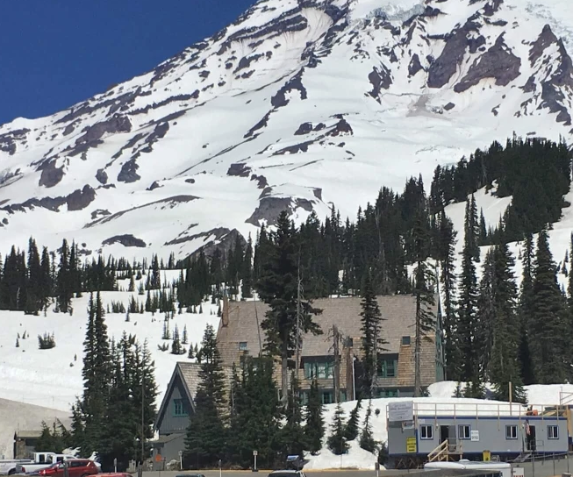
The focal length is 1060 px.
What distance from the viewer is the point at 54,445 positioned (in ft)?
250

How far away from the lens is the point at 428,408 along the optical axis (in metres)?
62.8

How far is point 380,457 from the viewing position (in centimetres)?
6296

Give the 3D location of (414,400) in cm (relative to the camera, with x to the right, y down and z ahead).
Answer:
(775, 980, 6372)

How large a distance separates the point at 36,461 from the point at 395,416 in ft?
71.9

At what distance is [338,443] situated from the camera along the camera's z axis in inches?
2584

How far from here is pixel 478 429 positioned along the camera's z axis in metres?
61.4

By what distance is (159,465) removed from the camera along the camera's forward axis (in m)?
70.4

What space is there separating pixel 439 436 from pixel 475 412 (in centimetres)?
362

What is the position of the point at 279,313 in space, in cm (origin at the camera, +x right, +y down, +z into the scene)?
(-52, 556, 7791)

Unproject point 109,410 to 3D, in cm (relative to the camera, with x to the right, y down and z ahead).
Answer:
(-1205, 1173, 7119)

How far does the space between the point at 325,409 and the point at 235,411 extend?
6316mm

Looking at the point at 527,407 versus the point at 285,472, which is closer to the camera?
the point at 285,472

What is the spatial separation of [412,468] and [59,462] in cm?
2024

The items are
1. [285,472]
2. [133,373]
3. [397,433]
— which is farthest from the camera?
[133,373]

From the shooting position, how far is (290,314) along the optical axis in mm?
78053

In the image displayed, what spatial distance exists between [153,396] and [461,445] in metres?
26.4

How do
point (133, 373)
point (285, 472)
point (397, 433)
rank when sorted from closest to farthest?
point (285, 472), point (397, 433), point (133, 373)

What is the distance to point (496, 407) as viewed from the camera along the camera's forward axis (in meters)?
65.6

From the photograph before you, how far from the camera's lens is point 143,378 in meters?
76.7

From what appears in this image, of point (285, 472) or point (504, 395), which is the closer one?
point (285, 472)

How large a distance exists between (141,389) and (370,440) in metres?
16.9
